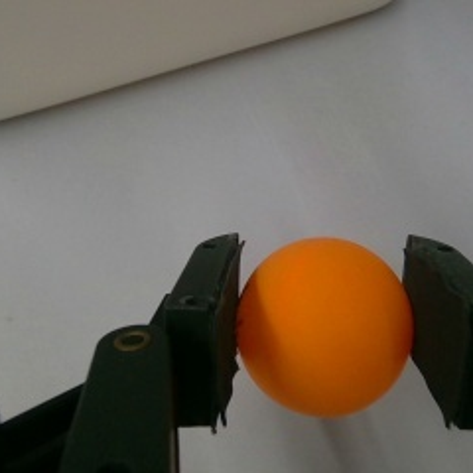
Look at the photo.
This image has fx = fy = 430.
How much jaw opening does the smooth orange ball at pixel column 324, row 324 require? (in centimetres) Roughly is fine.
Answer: Roughly 4 centimetres.
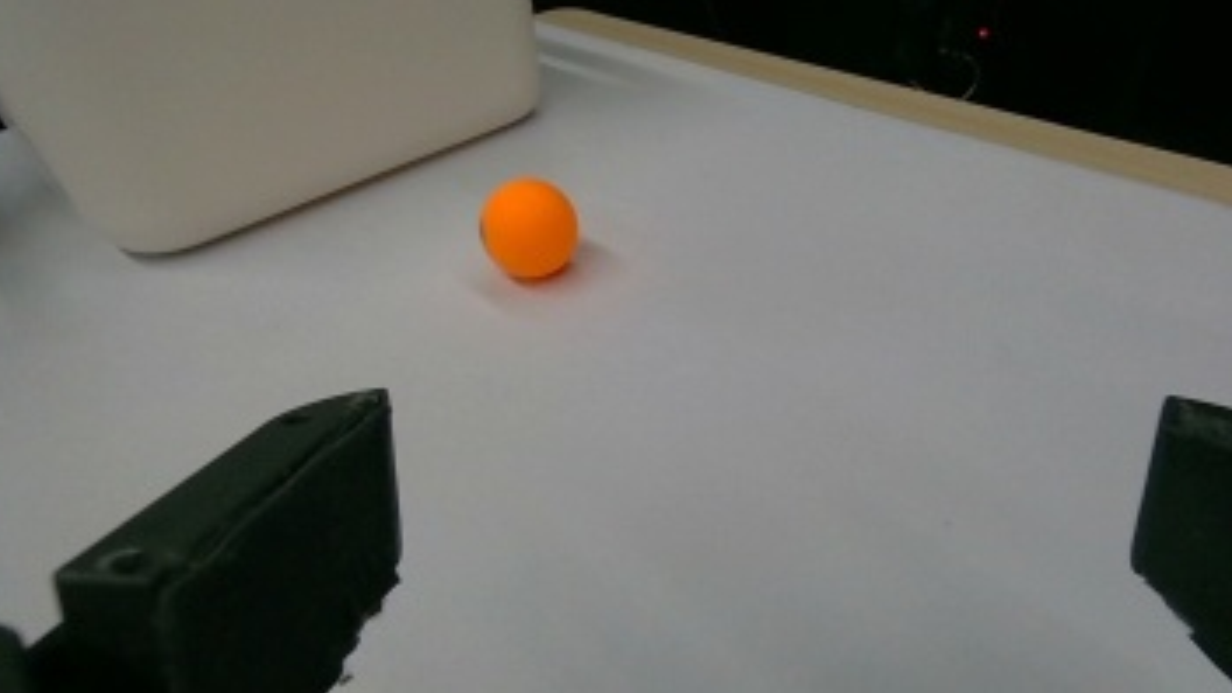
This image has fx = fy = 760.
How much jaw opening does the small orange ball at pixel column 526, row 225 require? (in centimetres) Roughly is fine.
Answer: Roughly 4 centimetres.
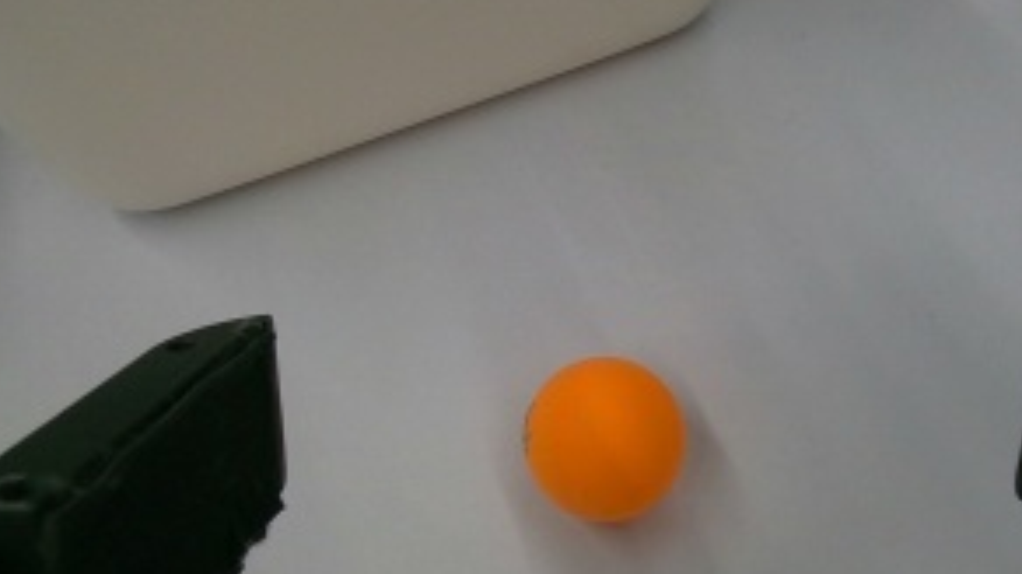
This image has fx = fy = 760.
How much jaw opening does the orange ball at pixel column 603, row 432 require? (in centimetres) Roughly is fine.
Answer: Roughly 4 centimetres.
